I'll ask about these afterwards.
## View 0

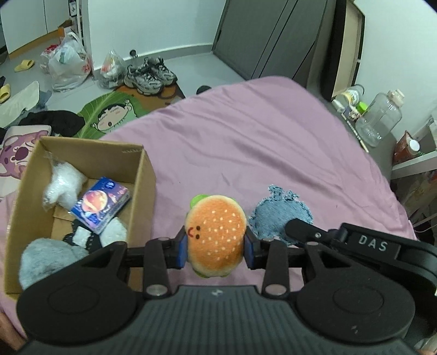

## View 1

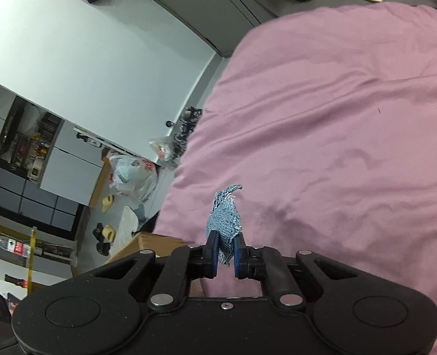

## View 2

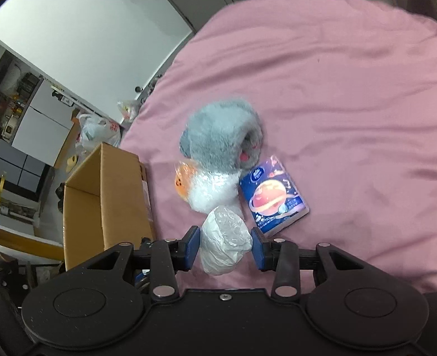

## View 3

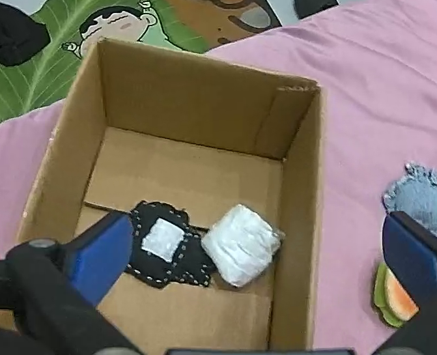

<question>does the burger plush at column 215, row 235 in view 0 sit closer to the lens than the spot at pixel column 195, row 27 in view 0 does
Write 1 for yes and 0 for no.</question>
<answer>1</answer>
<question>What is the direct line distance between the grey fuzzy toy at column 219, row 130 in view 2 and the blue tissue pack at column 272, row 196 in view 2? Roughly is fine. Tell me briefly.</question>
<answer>Roughly 83mm.</answer>
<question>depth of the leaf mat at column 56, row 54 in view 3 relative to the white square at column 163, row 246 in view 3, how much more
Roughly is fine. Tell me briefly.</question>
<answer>That's about 654mm.</answer>
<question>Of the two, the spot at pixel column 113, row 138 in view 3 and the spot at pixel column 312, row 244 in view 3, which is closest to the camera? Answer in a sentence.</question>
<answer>The spot at pixel column 312, row 244 in view 3 is in front.</answer>
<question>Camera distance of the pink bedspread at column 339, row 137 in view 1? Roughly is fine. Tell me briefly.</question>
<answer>About 224mm.</answer>
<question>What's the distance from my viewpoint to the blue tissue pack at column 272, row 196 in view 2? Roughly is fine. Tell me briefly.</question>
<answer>Maybe 195mm.</answer>
